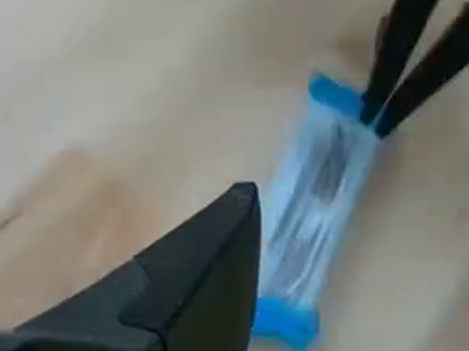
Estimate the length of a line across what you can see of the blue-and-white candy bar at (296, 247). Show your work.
Real size ~ 8.7 cm
Endpoints: (267, 339), (349, 88)
Size in pixels = sqrt((349 - 267)**2 + (339 - 88)**2) = 264 px
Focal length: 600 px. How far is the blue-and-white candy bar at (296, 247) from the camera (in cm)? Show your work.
Depth = focal length * real size / size in pixels = 600 * 8.7 / 264 = 19.8 cm
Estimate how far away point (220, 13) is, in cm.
23.6
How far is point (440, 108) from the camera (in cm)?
23.4
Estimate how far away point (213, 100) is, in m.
0.22
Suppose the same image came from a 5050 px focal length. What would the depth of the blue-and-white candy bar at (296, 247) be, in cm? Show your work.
Depth = focal length * real size / size in pixels = 5050 * 8.7 / 264 = 166.4 cm
